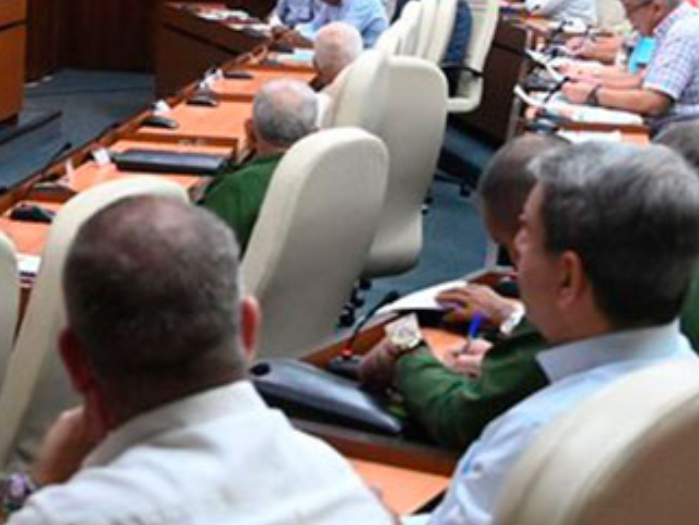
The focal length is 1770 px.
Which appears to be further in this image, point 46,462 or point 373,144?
point 373,144

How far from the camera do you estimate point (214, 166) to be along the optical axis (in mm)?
5024

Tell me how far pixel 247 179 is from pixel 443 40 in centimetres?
463

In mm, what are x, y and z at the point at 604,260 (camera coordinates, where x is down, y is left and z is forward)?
(-4, -306, 2222)

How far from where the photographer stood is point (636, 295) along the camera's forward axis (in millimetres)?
2233

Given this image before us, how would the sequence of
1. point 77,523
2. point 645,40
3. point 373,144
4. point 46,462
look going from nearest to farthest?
point 77,523
point 46,462
point 373,144
point 645,40

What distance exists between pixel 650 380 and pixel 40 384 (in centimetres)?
139

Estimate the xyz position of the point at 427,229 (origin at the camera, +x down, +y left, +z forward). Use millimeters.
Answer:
(-149, -347, 8124)

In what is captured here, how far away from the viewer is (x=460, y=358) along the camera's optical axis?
318 cm

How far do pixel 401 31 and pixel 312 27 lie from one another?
177 cm

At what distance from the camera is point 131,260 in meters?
1.60

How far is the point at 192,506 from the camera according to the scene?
1.48 metres

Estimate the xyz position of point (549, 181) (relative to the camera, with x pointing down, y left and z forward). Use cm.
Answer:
(-10, -25, 226)

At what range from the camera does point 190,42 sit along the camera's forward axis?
1060 centimetres

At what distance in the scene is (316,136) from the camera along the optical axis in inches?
147

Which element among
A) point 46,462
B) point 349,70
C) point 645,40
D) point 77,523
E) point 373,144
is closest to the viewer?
point 77,523

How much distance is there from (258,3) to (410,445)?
36.3 feet

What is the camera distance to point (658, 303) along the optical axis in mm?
2246

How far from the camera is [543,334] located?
8.17 feet

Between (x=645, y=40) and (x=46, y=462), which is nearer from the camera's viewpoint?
(x=46, y=462)

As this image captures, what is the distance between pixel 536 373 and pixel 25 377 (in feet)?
2.62

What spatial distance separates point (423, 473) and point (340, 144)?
1.19 m

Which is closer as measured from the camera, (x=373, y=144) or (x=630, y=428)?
(x=630, y=428)
